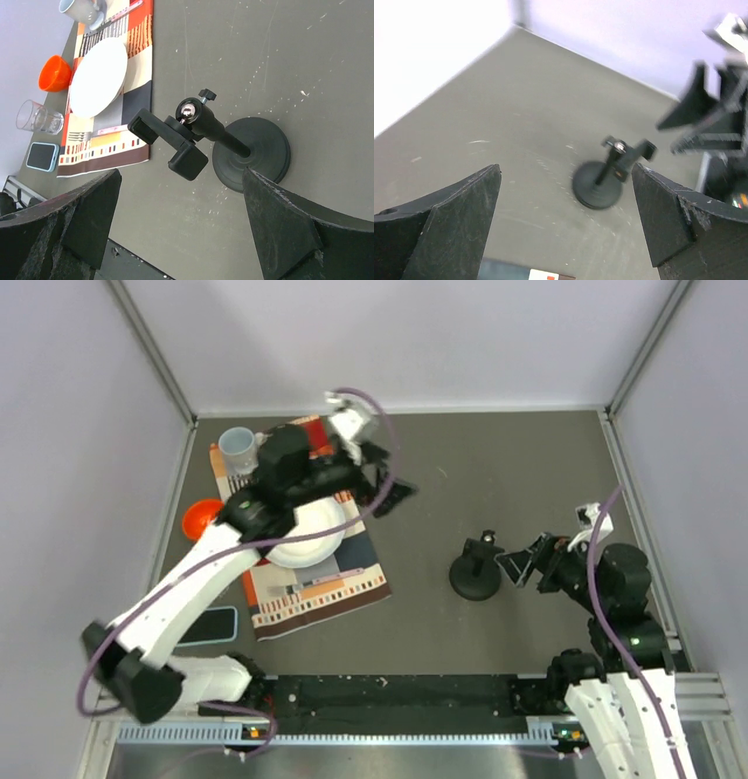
The spot at column 671, row 192 sits 94 mm from the camera.
From where the picture was taken, the spot at column 419, row 218 is about 70 mm away.
The z-distance from the camera to the spot at column 445, row 87 is 629 mm.
From the viewpoint of this photo, the spot at column 582, row 248 is 445 mm away.
The spot at column 405, row 53 lies at a distance from the spot at column 628, row 94 of about 588 mm.
From the viewpoint of this photo, the spot at column 670, row 37 is 647 mm away.
Relative to the camera, the spot at column 405, row 53 sits at a depth of 529 mm.
